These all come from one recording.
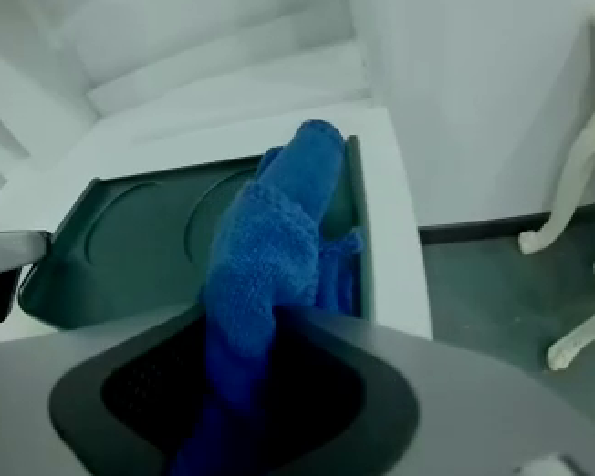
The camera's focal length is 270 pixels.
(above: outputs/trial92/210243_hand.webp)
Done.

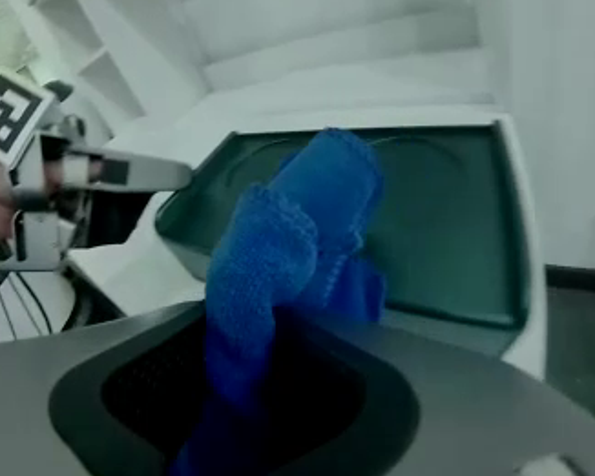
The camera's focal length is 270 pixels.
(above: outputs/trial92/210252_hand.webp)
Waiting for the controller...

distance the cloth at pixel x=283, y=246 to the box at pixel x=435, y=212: 4.3 in
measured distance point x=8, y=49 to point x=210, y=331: 186.9 in
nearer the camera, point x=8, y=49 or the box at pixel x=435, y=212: the box at pixel x=435, y=212
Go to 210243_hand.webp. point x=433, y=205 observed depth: 33.1 in
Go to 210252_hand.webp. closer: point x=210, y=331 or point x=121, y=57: point x=210, y=331
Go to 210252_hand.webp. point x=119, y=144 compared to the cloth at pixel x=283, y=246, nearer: the cloth at pixel x=283, y=246
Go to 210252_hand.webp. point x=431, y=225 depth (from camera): 6.0 in
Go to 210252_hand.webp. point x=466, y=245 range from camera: 5.5 in
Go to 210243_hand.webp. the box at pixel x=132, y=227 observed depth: 7.3 in
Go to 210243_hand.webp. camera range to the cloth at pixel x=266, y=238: 3.6 in
